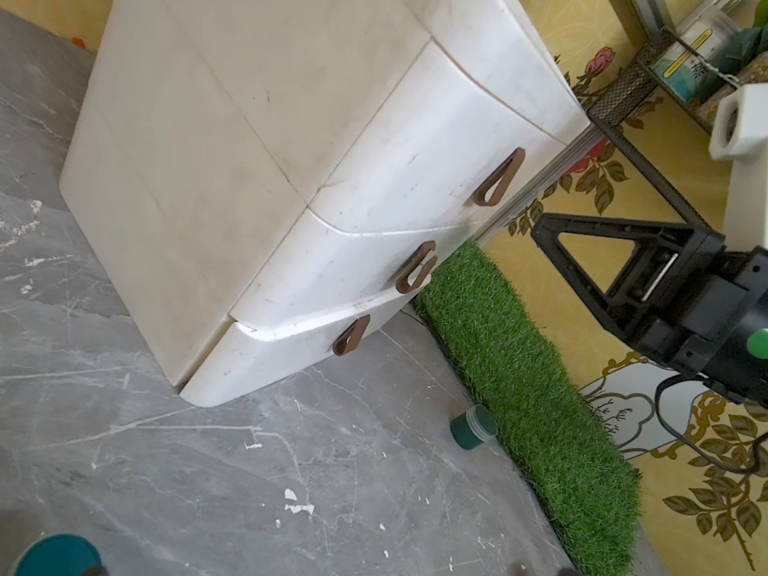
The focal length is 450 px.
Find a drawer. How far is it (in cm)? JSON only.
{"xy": [252, 356], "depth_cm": 25.6}
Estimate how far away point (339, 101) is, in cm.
17.8
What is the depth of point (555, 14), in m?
0.627
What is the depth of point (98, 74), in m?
0.256
